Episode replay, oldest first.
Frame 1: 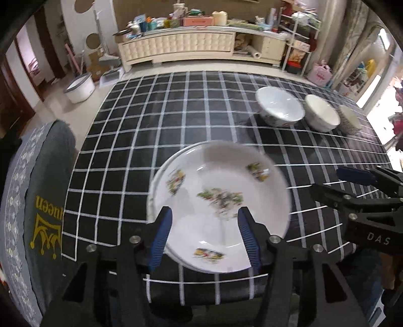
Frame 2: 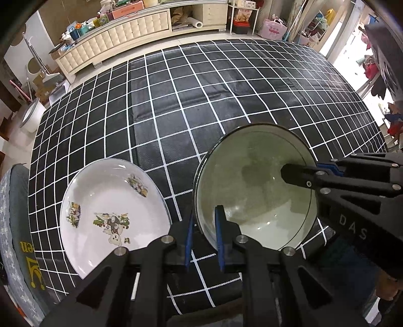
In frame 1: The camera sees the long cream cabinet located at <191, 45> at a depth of 114.5 centimeters.
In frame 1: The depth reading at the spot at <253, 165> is 22.4 centimeters.
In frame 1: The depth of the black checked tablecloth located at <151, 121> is 31.7 centimeters.
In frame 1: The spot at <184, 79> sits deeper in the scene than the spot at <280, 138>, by 10.2 centimeters.
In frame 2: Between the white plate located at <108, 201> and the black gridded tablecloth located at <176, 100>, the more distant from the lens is the black gridded tablecloth.
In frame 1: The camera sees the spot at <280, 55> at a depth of 122.4 centimeters.
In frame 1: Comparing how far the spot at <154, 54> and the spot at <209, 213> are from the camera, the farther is the spot at <154, 54>.
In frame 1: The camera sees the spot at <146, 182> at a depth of 25.0 centimeters.
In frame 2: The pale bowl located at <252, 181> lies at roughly 13.9 centimeters from the camera.
